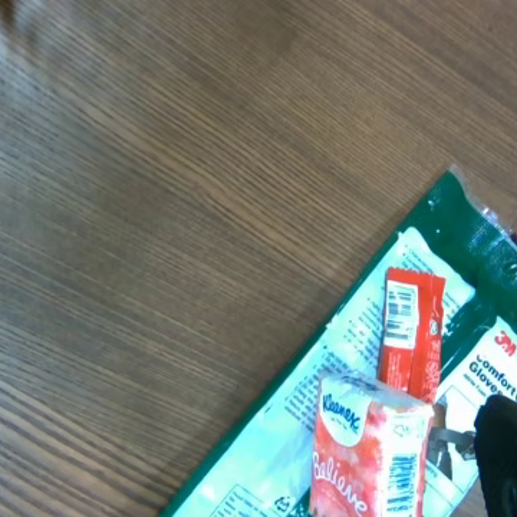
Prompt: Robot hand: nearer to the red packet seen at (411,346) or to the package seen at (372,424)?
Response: package

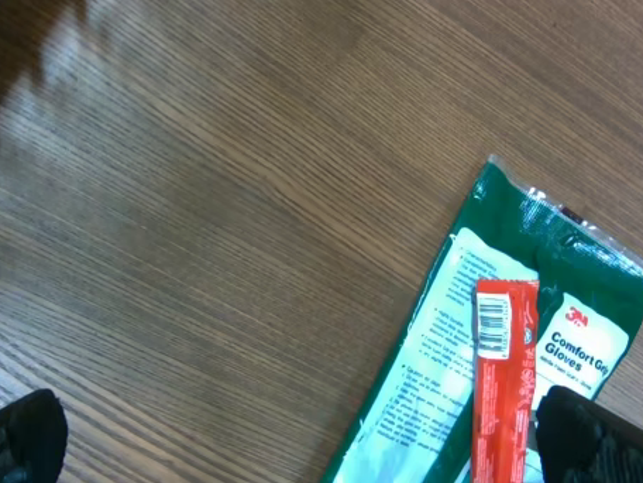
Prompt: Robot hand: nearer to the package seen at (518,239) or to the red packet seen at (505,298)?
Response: red packet

